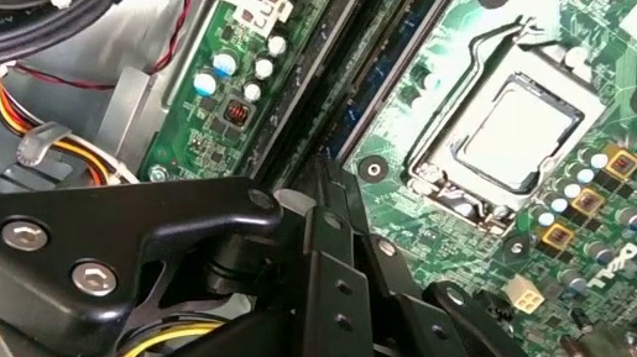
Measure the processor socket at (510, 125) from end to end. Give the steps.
Physical size ≈ 6.7 cm
Edge pixels: (459, 215), (550, 57)
Size in the image = √((550 − 459)² + (215 − 57)²) = 182 px
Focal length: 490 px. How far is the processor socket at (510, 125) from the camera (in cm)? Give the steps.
Distance from the camera = focal length × physical size ÷ size in the image = 490 × 6.7 ÷ 182 = 18.0 cm
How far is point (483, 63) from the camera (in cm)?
17.5
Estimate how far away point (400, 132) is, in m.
0.188
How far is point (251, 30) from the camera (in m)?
0.163
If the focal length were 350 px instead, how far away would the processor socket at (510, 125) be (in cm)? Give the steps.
Distance from the camera = focal length × physical size ÷ size in the image = 350 × 6.7 ÷ 182 = 12.9 cm
